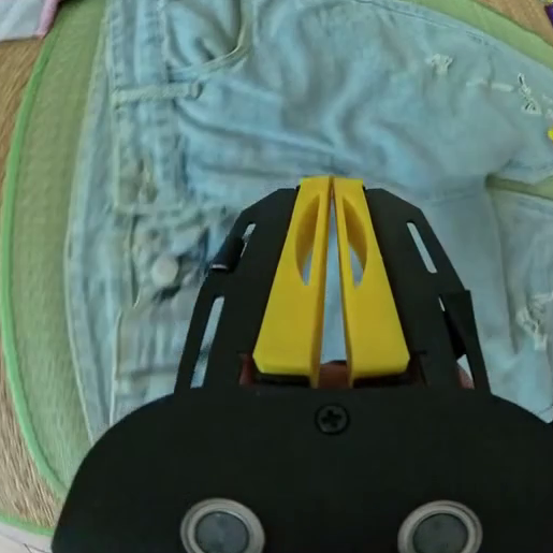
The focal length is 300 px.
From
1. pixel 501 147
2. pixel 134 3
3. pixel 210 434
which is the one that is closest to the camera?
pixel 210 434

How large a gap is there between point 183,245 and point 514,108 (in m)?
0.528

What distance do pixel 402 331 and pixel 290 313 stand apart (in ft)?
0.092

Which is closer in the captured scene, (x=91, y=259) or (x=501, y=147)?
(x=91, y=259)

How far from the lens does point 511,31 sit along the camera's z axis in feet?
1.235

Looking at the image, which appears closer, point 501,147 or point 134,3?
point 134,3

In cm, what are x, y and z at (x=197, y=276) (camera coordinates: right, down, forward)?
(-6.1, 0.2, 23.3)

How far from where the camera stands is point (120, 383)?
0.723 ft

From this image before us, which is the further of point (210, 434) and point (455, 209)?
point (455, 209)

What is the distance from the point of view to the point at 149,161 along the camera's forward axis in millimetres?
227

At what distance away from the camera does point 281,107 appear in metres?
0.247

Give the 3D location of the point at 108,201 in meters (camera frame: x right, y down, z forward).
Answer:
(-0.138, -0.052, 0.225)

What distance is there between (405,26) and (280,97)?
0.254m

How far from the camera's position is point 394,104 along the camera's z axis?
0.918 ft

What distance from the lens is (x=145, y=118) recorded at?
224 mm

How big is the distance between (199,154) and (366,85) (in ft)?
0.650

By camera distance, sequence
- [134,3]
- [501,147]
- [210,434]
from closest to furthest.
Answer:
[210,434]
[134,3]
[501,147]

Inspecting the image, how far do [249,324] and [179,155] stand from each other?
20.1cm

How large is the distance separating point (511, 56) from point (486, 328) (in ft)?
1.760

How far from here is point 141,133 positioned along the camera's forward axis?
22.5cm

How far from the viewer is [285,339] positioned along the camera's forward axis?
74 millimetres

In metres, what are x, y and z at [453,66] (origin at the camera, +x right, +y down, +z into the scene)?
(0.252, -0.294, 0.311)

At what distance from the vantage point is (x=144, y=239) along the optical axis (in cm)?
22.6
